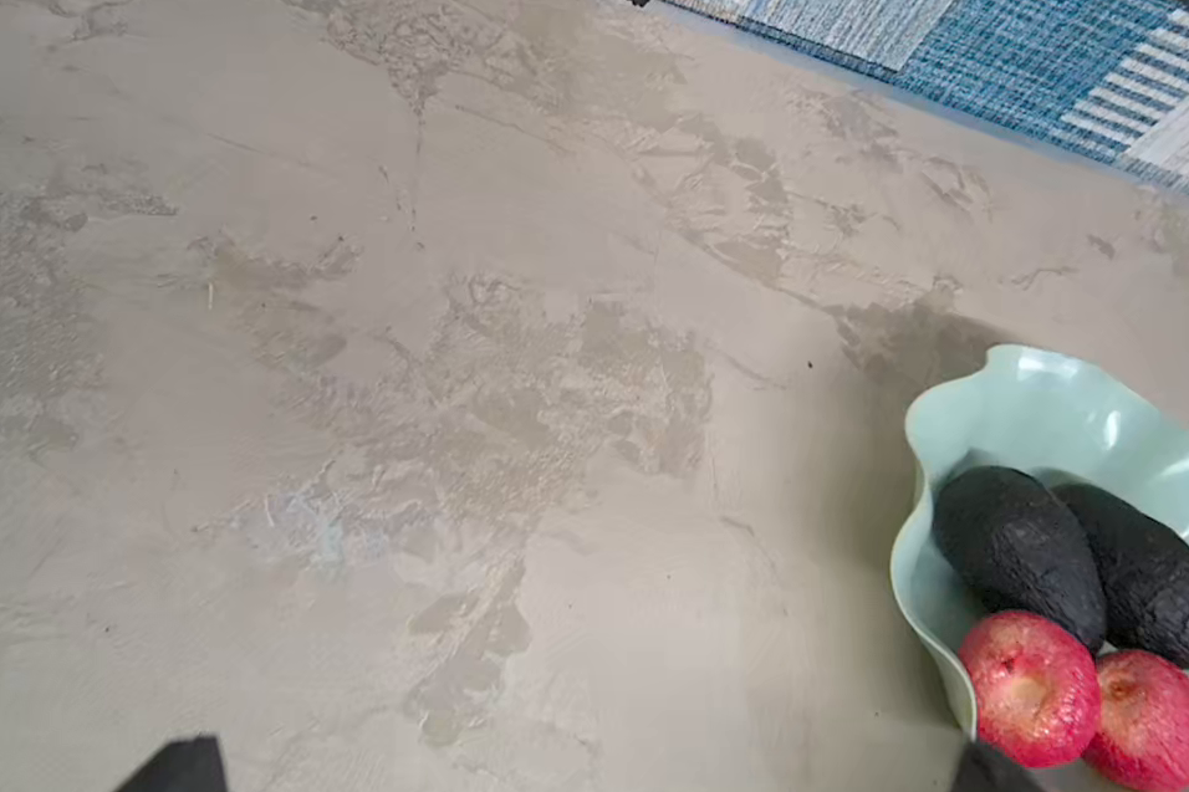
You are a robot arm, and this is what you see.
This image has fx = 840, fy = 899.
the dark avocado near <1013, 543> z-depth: 0.388 meters
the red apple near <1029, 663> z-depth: 0.357 meters
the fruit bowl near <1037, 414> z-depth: 0.436 meters
